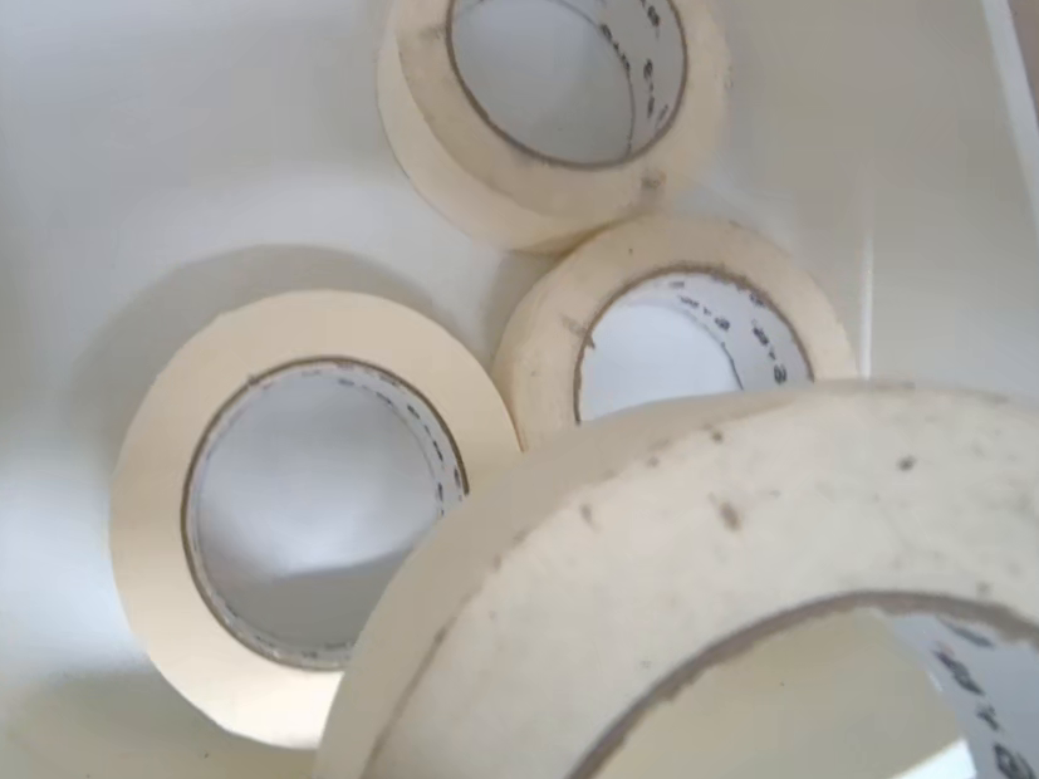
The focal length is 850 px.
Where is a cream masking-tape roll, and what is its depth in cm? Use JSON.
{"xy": [319, 419], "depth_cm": 27.2}
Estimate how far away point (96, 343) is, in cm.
26.2
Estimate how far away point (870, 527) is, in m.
0.080
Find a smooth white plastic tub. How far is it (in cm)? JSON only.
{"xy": [18, 125], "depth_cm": 26.8}
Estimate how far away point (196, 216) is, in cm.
27.5
